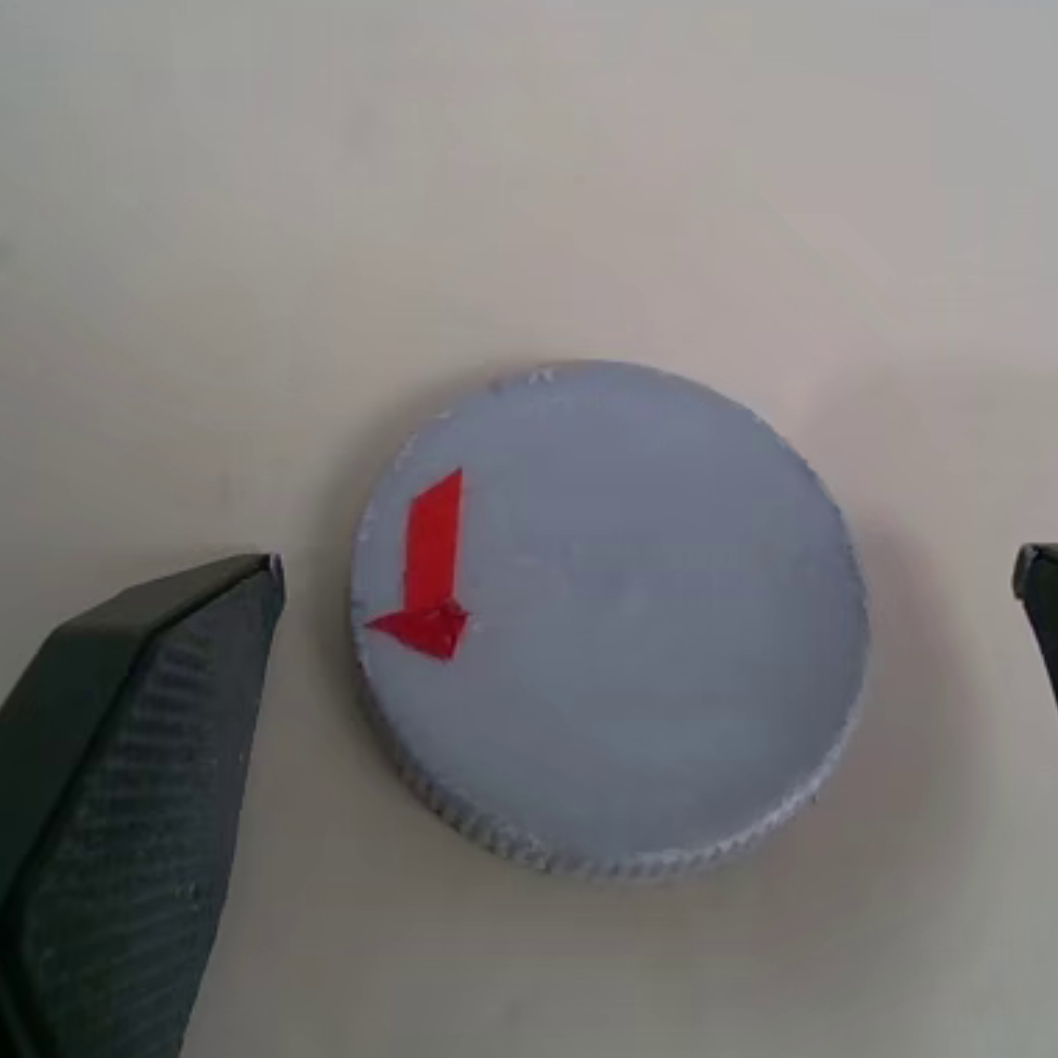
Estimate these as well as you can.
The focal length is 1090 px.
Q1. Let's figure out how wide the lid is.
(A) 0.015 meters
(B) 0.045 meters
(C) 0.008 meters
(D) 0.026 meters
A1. B

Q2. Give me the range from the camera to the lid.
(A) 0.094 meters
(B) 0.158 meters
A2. A

